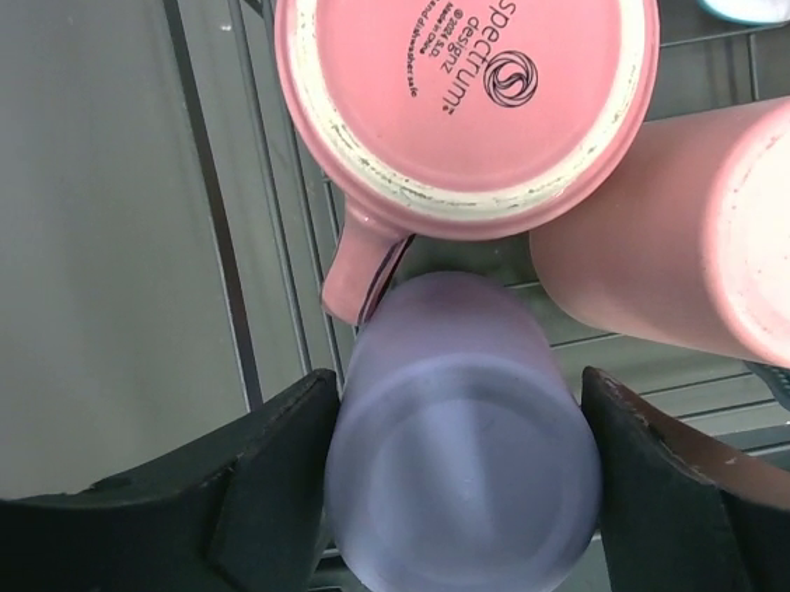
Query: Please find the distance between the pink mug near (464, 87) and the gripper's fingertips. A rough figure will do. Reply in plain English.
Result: The pink mug near (464, 87) sits 7 cm from the gripper's fingertips.
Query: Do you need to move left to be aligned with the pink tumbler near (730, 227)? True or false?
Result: false
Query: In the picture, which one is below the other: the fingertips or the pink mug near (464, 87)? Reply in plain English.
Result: In the picture, the fingertips are below the pink mug near (464, 87).
